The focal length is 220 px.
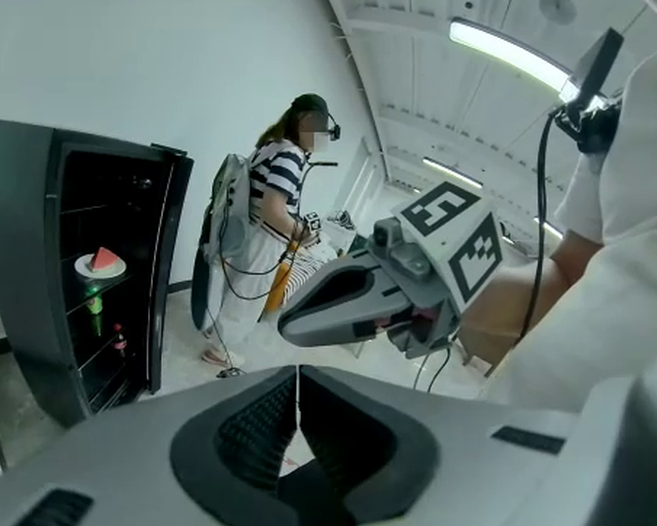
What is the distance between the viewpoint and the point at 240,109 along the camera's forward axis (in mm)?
1219

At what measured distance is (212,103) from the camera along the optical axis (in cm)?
102.4

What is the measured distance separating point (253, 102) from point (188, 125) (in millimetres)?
545

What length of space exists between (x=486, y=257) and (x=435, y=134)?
3.576m

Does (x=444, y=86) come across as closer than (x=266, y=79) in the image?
No

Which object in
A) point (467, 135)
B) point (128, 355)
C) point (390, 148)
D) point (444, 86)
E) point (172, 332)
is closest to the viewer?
point (128, 355)

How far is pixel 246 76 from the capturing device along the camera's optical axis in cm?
110.7

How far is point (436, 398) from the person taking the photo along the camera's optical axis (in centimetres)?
7.0

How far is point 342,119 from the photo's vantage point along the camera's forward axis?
2.471 meters

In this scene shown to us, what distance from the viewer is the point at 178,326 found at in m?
1.189

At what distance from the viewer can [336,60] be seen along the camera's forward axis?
177.3 centimetres

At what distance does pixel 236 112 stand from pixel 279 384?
1.644m

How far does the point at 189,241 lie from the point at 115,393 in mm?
1094

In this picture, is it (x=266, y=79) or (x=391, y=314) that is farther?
(x=266, y=79)

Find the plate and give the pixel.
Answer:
(85, 270)

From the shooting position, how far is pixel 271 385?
82 millimetres

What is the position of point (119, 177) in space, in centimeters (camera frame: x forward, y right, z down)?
(43.9, -58.9, -24.8)

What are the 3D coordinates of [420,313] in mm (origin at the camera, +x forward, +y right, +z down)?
(154, 67, 36)
